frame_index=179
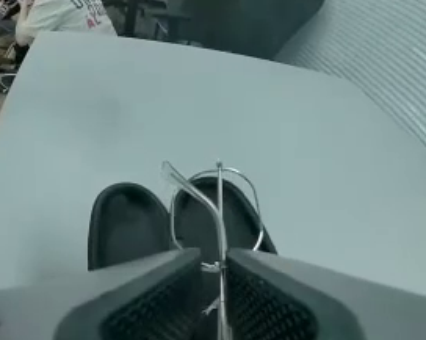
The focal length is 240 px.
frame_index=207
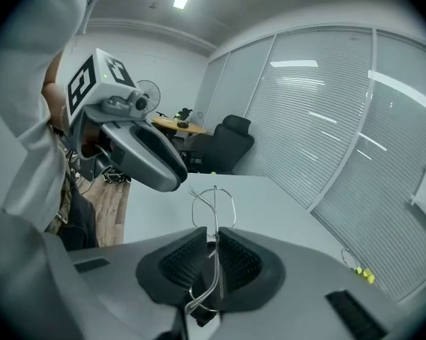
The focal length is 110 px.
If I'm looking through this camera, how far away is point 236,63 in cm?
Around 129.7 centimetres.
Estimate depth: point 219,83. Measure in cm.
It's roughly 168.3 centimetres from the lens.
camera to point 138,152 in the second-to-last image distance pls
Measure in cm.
25.5 centimetres.
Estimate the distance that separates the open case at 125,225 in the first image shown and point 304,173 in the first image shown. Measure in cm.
About 24.7 centimetres apart.
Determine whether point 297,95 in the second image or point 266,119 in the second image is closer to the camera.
Point 297,95 in the second image is nearer.
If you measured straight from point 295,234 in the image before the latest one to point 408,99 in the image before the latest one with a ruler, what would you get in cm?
I'd say 71.4 centimetres.
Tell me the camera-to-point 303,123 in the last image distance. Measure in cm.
67.3 centimetres or so.
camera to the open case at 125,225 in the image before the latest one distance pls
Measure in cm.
Depth: 18.1 centimetres.
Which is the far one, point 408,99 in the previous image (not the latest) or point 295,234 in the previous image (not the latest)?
Probably point 408,99 in the previous image (not the latest).
